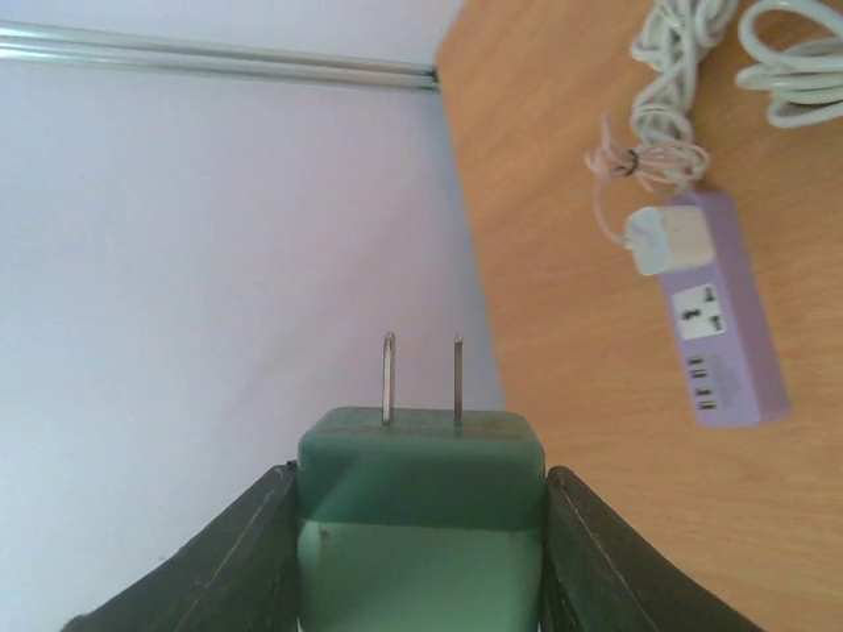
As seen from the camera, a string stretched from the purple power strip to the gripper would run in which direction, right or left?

left

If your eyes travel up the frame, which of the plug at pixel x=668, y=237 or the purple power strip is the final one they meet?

the plug

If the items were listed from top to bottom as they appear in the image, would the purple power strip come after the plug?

yes

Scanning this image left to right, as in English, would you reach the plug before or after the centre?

after

